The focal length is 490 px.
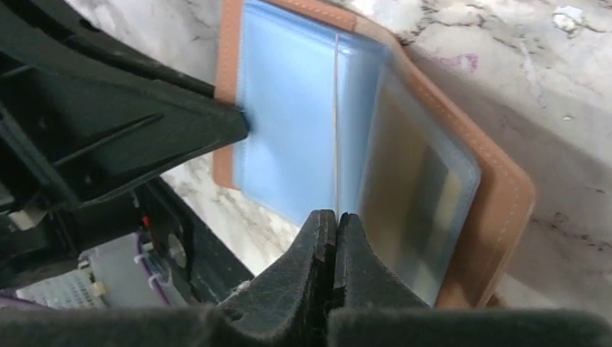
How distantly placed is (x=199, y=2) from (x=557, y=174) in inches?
8.38

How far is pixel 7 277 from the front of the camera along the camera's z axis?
0.383 m

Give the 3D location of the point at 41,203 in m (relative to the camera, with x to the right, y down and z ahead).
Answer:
(-0.112, 0.012, 0.218)

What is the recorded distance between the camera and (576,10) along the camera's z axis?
11.5 centimetres

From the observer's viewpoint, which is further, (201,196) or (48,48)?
(201,196)

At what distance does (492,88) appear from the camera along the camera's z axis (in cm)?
14.1

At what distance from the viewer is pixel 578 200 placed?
13.0 centimetres

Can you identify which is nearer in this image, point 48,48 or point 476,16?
point 476,16

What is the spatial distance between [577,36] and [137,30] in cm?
31.5

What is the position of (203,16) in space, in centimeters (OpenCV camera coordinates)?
(-5.6, -8.7, 27.4)

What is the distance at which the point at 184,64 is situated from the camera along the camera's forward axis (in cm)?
31.4

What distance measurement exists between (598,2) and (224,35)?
0.143 meters

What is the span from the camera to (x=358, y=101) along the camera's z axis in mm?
169

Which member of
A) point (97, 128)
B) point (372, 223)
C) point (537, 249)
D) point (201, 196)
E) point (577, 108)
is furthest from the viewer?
point (201, 196)

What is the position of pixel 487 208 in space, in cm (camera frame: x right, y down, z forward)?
(5.2, 1.0, 13.5)

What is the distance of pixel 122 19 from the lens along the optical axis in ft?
1.233

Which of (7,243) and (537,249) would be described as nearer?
(537,249)

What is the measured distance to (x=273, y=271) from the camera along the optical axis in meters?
0.097

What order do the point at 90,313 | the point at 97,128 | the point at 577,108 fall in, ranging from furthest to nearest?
the point at 97,128, the point at 577,108, the point at 90,313

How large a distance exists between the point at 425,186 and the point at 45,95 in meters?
0.156

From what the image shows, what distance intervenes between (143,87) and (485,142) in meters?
0.139

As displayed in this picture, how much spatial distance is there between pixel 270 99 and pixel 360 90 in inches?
1.94

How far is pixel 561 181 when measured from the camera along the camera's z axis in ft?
0.434
